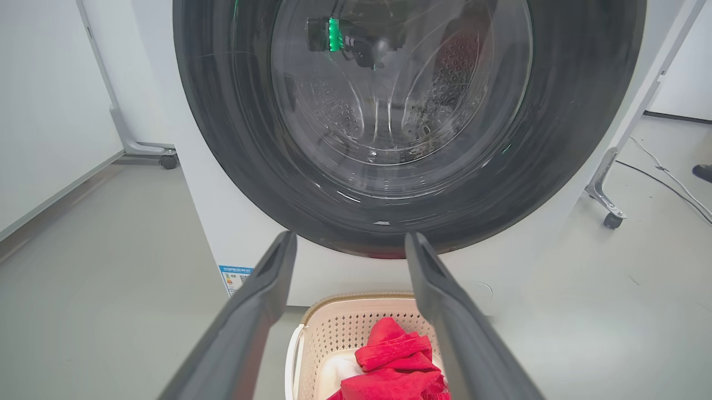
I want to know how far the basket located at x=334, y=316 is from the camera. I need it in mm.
460

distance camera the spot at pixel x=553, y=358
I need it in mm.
518

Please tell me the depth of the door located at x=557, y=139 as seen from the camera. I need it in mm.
306

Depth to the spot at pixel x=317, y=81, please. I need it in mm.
347

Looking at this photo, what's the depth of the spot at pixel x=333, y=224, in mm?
406

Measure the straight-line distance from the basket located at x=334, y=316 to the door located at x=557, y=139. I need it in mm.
408

